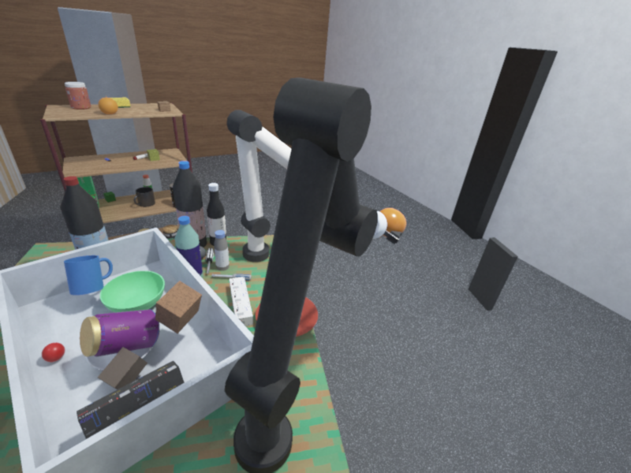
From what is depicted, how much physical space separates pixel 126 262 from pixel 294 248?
82.8cm

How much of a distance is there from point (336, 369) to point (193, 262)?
0.980 meters

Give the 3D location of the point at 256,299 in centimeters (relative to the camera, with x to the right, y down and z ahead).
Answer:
(-17.7, 19.1, 99.6)

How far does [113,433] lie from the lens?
1.772ft

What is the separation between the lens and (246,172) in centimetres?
98.8

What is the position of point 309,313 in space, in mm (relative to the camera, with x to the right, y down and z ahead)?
(-17, 221, 949)

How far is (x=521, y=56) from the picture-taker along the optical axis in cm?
229.0

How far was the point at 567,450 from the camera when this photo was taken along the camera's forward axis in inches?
54.73

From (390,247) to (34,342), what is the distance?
225.2cm

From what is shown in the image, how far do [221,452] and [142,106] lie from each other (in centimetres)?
168.3

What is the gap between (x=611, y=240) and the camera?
6.958 feet

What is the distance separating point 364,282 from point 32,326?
1751 mm

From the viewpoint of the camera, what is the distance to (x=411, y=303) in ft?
6.866

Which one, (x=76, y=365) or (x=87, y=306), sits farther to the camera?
(x=87, y=306)

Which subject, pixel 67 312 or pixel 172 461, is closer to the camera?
pixel 172 461

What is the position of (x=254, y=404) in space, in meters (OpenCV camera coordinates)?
(-0.095, 0.259, 0.511)

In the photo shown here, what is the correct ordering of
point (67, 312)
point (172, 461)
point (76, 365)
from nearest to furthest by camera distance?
1. point (172, 461)
2. point (76, 365)
3. point (67, 312)

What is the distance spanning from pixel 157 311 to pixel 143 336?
6.3 cm

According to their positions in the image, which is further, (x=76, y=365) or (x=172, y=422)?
(x=76, y=365)

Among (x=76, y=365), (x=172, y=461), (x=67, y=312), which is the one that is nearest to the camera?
(x=172, y=461)

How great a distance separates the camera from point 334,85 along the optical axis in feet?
1.274

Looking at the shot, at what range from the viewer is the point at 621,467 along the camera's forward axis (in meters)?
1.348

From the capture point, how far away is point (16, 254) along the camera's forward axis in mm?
2200
